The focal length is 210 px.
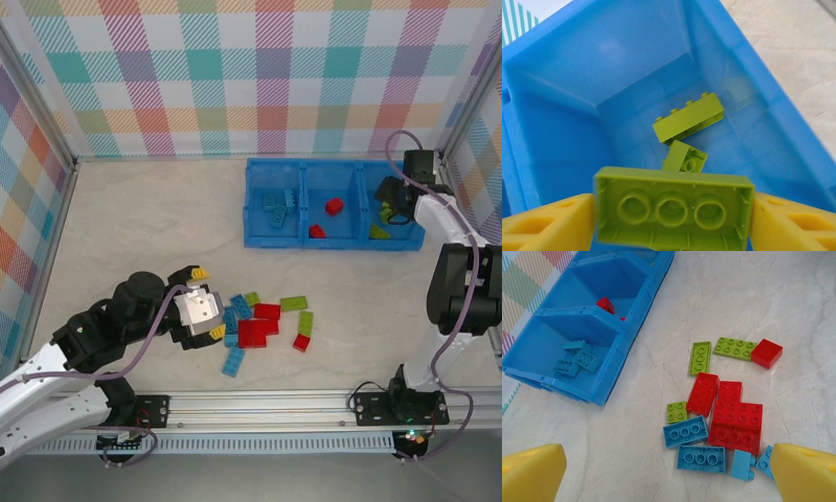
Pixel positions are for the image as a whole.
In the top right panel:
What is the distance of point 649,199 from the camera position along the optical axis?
86mm

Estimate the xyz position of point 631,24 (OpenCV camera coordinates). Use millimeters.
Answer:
(-27, -79, 160)

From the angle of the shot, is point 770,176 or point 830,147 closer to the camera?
point 770,176

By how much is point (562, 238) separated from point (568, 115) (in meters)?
0.14

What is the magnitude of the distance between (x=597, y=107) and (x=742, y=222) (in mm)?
201

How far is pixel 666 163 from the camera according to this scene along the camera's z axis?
0.18 metres

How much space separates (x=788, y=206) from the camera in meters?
0.07

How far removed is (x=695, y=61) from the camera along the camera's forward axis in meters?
0.21

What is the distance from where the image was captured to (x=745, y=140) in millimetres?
182

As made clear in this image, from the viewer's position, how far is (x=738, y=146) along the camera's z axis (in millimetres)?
198

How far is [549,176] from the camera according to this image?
129 millimetres

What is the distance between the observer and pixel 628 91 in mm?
236

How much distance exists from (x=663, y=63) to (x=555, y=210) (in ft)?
0.61

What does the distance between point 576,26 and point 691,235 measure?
148 mm

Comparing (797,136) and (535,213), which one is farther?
(797,136)

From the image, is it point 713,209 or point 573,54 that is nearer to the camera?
point 713,209

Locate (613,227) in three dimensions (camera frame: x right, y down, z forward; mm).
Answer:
(-23, 44, 90)
